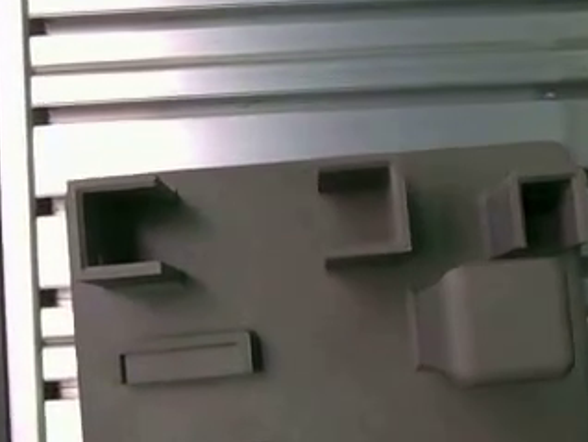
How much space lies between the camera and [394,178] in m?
0.278

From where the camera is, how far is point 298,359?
1.003 ft

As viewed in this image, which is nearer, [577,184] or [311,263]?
[577,184]

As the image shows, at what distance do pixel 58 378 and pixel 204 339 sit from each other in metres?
0.071

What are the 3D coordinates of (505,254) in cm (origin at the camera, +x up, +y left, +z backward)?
(-1.4, -8.8, -30.0)

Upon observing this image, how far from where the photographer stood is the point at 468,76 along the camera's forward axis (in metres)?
0.329

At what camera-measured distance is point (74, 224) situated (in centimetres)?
28.0

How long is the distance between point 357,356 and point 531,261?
143 millimetres

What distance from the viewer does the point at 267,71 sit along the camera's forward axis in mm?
333

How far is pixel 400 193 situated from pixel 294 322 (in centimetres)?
7.3

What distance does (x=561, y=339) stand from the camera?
0.168 meters

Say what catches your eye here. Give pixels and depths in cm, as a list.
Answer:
- grey fixture block [302,409]: 30.3 cm

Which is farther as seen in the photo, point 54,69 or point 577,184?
point 54,69

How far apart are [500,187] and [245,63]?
0.125m

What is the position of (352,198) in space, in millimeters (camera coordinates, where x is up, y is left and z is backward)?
(9, -25, -313)

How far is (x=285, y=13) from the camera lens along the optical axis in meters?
0.337

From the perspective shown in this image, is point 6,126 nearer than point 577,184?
No

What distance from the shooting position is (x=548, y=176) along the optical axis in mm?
276
